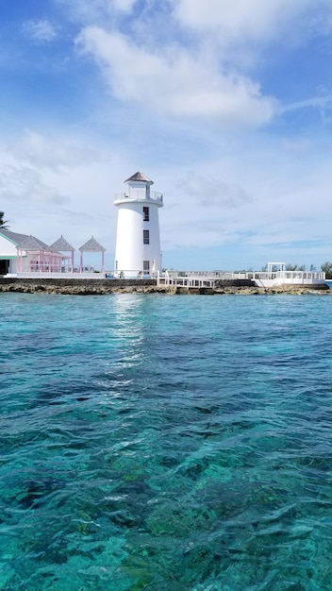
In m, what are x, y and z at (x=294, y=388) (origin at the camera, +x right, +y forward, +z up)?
(2.50, 8.49, -1.80)

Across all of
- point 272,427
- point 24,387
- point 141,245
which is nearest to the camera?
point 272,427

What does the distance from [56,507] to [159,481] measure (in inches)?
43.7

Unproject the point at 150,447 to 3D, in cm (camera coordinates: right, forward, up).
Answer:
(-20, 559, -193)

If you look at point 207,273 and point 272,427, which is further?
point 207,273

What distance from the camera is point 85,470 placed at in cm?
492

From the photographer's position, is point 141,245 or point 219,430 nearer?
point 219,430

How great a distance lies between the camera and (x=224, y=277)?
44750mm

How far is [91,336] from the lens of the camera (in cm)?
1517

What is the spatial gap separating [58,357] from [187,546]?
27.4ft

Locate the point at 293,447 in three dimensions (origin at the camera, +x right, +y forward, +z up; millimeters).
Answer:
(1634, 5590, -1947)

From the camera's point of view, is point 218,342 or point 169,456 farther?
point 218,342

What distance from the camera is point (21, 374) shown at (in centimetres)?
939

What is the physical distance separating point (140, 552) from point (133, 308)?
74.0ft

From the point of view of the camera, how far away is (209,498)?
4336 millimetres

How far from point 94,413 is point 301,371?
5.27m

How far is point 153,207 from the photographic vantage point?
43.9m

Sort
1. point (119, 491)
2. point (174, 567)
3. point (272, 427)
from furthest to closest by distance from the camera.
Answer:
1. point (272, 427)
2. point (119, 491)
3. point (174, 567)

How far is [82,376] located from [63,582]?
20.4 ft

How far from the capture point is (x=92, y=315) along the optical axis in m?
21.9

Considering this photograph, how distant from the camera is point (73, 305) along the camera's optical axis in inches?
1094

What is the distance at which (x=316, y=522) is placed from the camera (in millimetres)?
4008

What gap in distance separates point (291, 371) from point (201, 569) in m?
7.11
